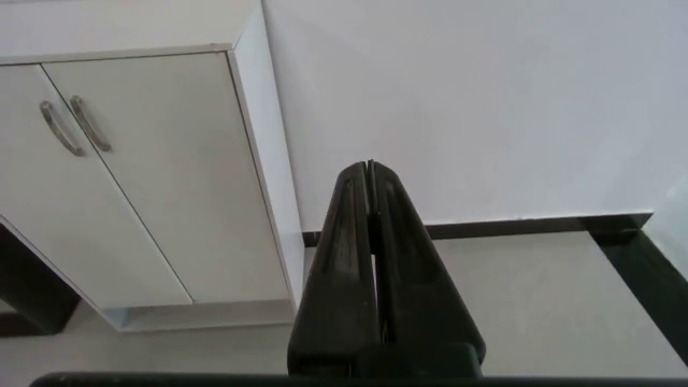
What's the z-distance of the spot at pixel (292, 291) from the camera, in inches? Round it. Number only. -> 38
